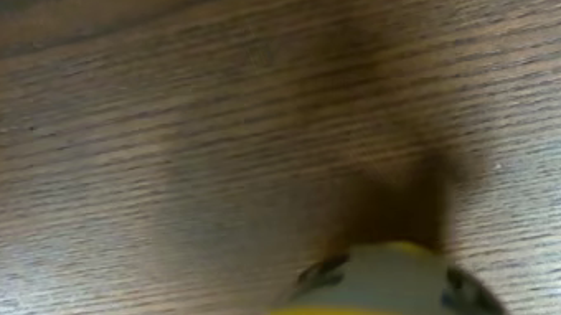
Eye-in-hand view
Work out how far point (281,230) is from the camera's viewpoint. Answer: 0.129 m
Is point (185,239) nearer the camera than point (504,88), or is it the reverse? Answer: point (504,88)
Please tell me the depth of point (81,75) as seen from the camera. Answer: 0.123 m
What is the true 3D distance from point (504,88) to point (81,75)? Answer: 0.091 m
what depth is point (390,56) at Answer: 0.109 m
